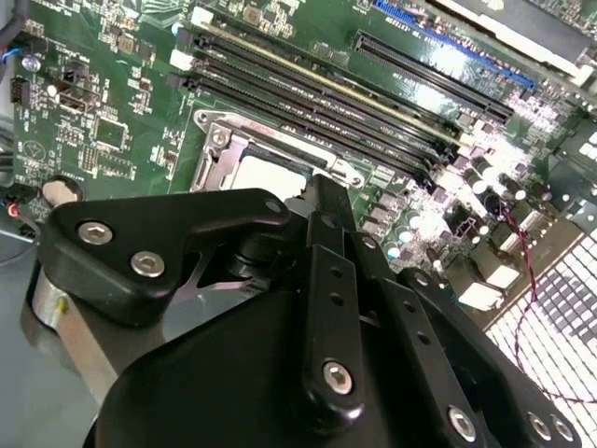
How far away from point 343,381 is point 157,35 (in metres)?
0.182

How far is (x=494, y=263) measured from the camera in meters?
0.227

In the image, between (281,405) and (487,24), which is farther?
(487,24)

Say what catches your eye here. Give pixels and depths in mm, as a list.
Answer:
- cpu (267,175): 211 mm

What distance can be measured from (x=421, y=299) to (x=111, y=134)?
7.31 inches

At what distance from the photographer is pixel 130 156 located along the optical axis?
214 mm

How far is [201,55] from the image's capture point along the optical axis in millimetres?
176

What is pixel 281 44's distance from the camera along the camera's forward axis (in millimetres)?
177

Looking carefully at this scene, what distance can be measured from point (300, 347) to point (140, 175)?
187 mm

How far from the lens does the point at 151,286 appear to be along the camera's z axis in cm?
6.9

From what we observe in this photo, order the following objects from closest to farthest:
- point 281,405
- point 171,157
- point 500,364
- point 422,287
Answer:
point 281,405 < point 500,364 < point 422,287 < point 171,157

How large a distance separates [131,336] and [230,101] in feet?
0.485

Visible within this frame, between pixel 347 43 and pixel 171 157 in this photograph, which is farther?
pixel 171 157

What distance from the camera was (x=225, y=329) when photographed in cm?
7.2

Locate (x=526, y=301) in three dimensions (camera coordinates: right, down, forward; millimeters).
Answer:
(137, 48, 219)

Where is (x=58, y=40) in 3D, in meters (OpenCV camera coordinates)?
(-0.118, -0.089, 0.180)

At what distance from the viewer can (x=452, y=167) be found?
205 mm

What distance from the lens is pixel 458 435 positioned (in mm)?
62
